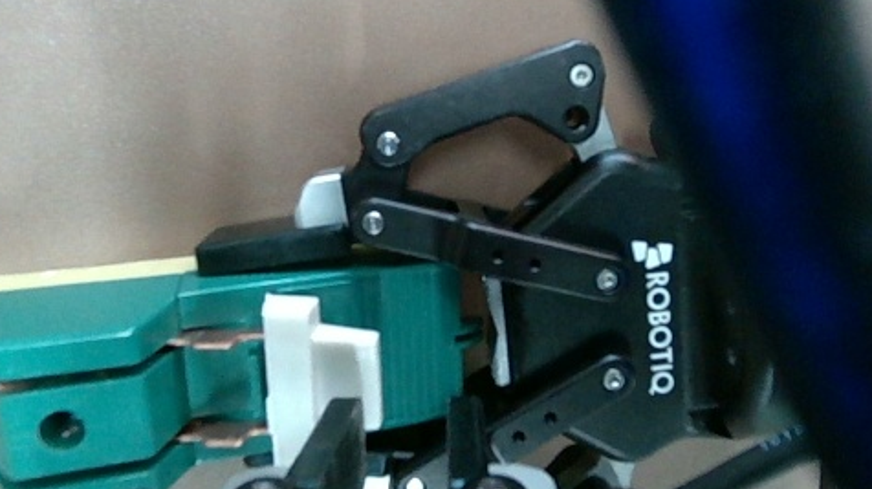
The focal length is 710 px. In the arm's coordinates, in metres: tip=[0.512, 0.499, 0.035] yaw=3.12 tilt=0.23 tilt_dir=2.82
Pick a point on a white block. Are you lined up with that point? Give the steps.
White block: pixel (312, 376)
Going straight down, the gripper lands at: (389, 414)
Offset right in the image ≈ -0.019 m
Offset up in the image ≈ 0.017 m
Image right, in the arm's axes = (cos(yaw), sin(yaw)) = (cos(3.12), sin(3.12)) = (-1.000, 0.022)
Image up, in the arm's axes = (-sin(yaw), cos(yaw)) = (-0.022, -1.000)
Move = offset right * image right + offset up * image up = -0.019 * (-1.000, 0.022) + 0.017 * (-0.022, -1.000) = (0.019, -0.017) m
New position = tip + move = (0.512, 0.499) + (0.019, -0.017) = (0.531, 0.482) m
Length of the move = sqrt(0.019^2 + (-0.017)^2) = 0.025 m
Lined up (within 0.02 m)? 0.025 >= 0.02, so no
